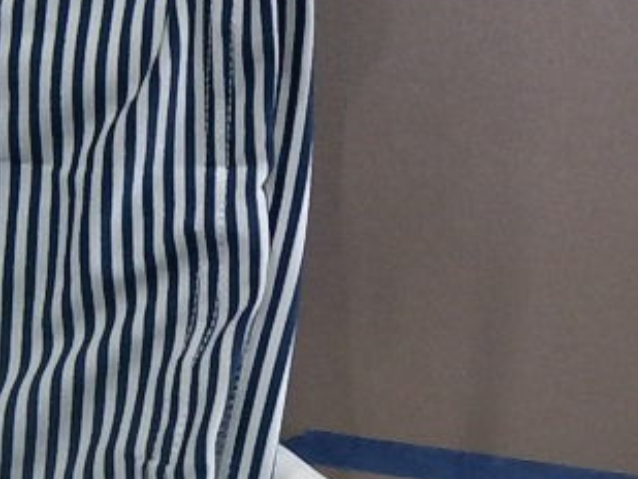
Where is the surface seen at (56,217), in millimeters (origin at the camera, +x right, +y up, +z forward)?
(-74, 6, 267)

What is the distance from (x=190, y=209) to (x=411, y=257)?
2.54 inches

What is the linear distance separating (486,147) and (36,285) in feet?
0.44

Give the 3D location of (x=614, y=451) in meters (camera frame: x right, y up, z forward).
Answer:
(0.083, -0.060, 0.271)

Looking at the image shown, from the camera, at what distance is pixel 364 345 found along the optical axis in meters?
0.27

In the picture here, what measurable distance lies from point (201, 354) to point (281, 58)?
8.7cm

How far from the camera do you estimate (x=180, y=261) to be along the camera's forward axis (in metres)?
0.27

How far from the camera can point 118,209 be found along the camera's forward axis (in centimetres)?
26.4

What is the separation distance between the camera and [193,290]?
0.27 meters

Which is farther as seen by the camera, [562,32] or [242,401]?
[562,32]

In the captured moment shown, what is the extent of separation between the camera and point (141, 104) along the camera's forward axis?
266 mm

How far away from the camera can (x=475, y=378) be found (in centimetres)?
27.1

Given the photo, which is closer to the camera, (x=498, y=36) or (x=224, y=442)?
(x=224, y=442)

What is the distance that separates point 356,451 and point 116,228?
9.2cm

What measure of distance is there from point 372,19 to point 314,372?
10.5cm

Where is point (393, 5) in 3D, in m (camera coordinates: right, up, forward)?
(0.022, 0.069, 0.285)

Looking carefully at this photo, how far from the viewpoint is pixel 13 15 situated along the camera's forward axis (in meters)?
0.27

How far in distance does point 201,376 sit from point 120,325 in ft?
0.10

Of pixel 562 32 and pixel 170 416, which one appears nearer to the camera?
pixel 170 416

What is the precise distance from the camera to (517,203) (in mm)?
279

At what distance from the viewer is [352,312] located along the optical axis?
272 mm
